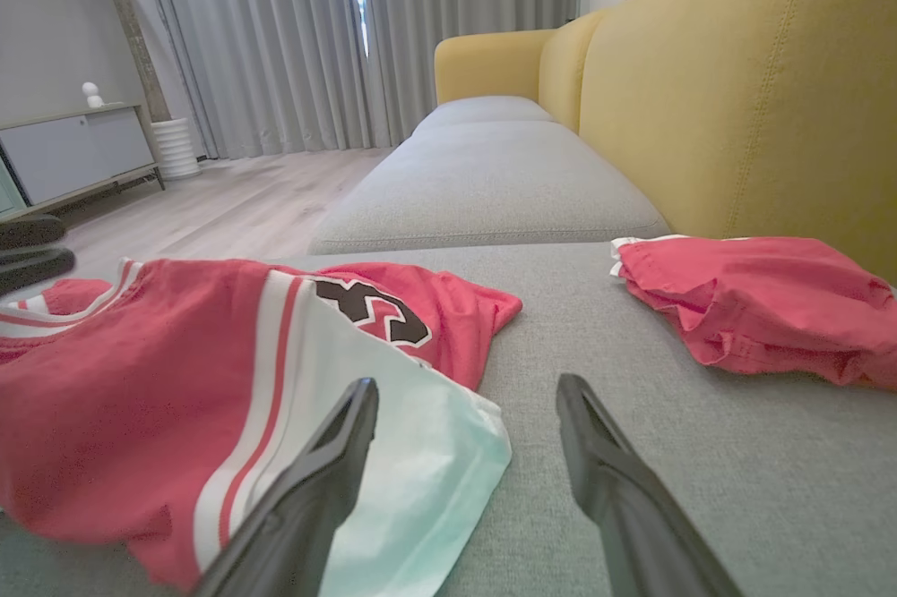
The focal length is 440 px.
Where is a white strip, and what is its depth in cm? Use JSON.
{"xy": [271, 304], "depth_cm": 17.5}
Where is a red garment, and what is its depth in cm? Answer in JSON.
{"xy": [772, 307], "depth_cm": 23.3}
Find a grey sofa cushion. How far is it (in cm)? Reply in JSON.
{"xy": [482, 183], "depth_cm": 72.4}
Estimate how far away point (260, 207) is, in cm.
219.3
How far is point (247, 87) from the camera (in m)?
3.357
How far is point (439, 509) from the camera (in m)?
0.180
